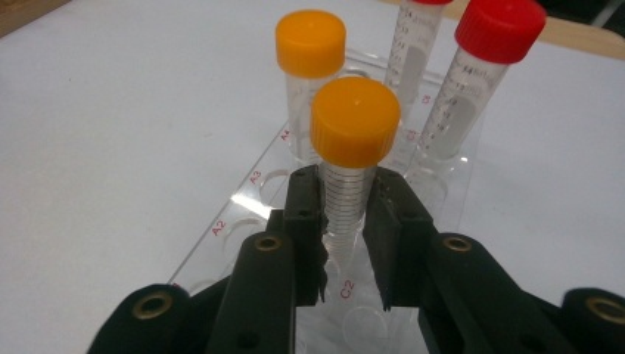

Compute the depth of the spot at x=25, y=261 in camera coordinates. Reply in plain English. Looking through the camera, the spot at x=25, y=261 is about 17.5cm away.
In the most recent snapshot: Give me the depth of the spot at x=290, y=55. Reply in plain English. The spot at x=290, y=55 lies at roughly 9.1cm from the camera.
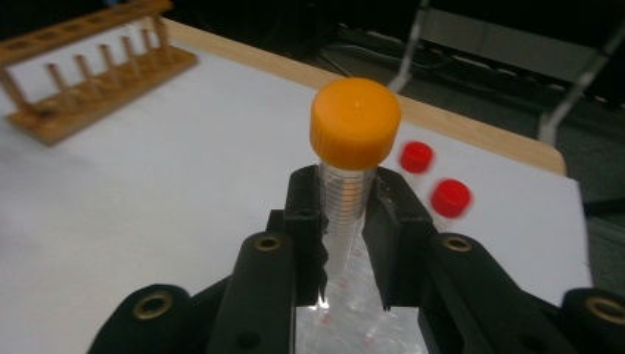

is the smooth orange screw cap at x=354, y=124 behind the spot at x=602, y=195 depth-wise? no
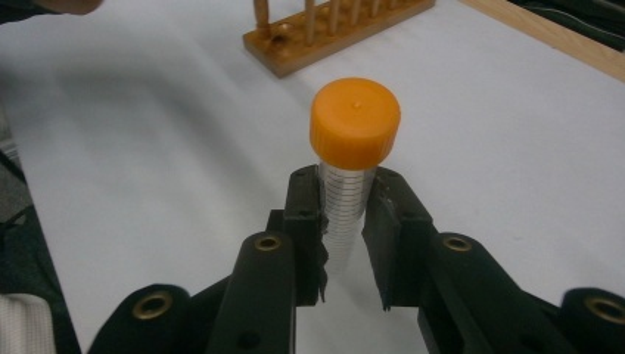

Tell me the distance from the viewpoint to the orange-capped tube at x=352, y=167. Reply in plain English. The depth at the orange-capped tube at x=352, y=167 is 6.9cm.
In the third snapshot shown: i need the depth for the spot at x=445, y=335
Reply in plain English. Relative to the camera, the spot at x=445, y=335 sits at a depth of 6.4cm.
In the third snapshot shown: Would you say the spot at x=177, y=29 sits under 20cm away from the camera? no
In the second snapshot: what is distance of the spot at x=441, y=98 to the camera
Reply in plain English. The depth of the spot at x=441, y=98 is 166.4cm.
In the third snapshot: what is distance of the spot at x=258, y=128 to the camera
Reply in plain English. The depth of the spot at x=258, y=128 is 27.8cm.
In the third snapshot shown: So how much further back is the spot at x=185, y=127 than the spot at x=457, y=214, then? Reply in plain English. The depth gap between the spot at x=457, y=214 and the farther spot at x=185, y=127 is 4.1cm.
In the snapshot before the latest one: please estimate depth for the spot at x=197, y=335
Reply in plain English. In camera coordinates, the spot at x=197, y=335 has a depth of 6.1cm.
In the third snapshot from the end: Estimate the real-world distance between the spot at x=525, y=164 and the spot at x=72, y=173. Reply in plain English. The real-world distance between the spot at x=525, y=164 and the spot at x=72, y=173 is approximately 30.4cm.
